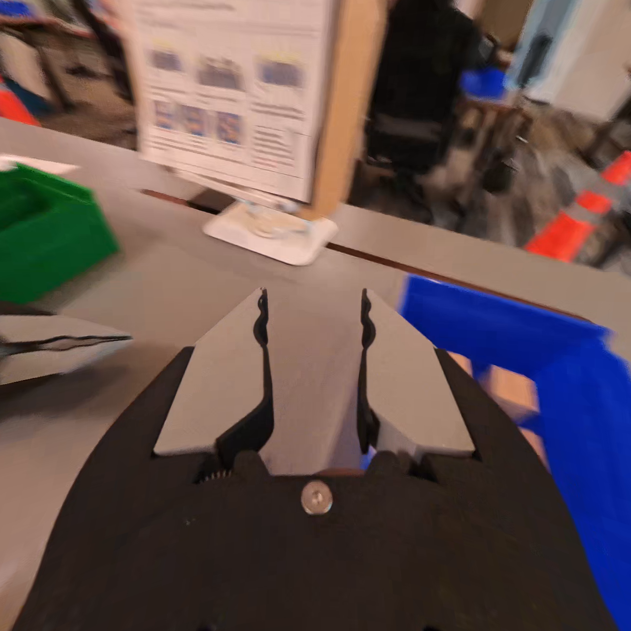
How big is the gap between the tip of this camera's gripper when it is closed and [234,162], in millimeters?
314

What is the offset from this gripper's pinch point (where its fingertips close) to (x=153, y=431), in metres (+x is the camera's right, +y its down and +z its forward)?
(-0.039, 0.043, -0.088)

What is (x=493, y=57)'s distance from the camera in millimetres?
1396

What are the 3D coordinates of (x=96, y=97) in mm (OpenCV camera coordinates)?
(-3037, -3019, 3670)

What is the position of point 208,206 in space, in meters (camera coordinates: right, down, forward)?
(-0.235, -0.240, 0.583)

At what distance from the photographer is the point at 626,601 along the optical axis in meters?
0.187

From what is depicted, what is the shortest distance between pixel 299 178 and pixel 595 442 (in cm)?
41.9

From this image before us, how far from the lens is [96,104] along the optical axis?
3.485m

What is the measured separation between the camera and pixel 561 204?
2356 millimetres

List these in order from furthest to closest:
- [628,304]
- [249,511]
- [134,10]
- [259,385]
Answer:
[628,304]
[134,10]
[259,385]
[249,511]

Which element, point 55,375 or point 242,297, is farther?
point 242,297

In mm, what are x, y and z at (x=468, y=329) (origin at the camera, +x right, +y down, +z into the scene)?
(193, 18, 334)

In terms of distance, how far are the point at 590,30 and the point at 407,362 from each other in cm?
706.7

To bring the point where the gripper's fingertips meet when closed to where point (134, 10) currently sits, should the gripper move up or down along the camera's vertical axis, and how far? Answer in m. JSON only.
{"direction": "up", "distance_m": 0.367}

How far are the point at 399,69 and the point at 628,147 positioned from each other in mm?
4140

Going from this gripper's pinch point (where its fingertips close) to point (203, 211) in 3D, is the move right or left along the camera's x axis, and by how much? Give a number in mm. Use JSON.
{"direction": "left", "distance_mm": 249}

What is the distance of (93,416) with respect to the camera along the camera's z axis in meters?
0.292

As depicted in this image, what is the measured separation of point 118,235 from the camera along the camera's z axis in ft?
1.650

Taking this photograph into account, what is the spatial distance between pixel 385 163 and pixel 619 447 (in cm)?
198.9

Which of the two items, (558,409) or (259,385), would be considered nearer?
(259,385)

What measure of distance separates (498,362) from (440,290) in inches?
5.27

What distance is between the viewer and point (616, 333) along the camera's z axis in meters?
0.409

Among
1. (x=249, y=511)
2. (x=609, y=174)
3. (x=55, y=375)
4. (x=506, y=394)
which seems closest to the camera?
(x=249, y=511)

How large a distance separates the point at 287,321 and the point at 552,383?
1.119 ft

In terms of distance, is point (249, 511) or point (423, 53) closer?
point (249, 511)

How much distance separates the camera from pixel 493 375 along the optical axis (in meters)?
0.303

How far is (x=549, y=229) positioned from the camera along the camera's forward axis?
146.4 cm
